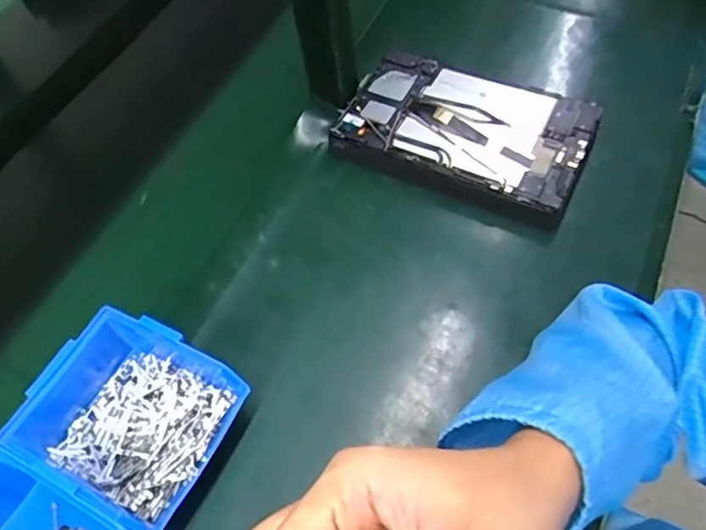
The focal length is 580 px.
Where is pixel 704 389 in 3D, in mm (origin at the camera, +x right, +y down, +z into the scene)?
(207, 73, 340)

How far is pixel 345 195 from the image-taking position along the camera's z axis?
574 millimetres

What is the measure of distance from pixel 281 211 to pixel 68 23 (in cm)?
91.5

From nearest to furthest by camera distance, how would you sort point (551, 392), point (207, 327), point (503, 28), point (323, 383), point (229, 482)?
point (551, 392) → point (229, 482) → point (323, 383) → point (207, 327) → point (503, 28)

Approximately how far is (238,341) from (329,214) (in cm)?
15.3

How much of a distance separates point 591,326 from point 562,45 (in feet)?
1.38

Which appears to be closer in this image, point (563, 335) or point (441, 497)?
point (441, 497)

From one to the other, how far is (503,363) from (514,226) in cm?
14.0

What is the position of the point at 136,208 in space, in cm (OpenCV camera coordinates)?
(-22.8, -5.9, 60.5)

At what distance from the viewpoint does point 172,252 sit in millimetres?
574

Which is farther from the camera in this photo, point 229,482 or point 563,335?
point 229,482

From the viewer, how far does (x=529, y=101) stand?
1.920ft

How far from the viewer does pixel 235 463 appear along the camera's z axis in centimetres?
42.7

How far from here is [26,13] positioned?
1123 millimetres

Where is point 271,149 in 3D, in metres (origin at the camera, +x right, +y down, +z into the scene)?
(-0.086, -0.122, 0.606)

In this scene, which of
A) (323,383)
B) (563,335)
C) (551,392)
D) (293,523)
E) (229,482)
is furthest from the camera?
(323,383)

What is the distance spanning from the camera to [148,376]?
18.47 inches

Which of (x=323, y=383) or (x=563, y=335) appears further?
(x=323, y=383)

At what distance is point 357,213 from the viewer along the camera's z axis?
1.862 ft

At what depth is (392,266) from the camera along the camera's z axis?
1.747ft

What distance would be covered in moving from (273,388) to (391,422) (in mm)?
98

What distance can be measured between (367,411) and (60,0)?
1.12 m

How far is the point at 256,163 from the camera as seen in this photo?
59.6 centimetres
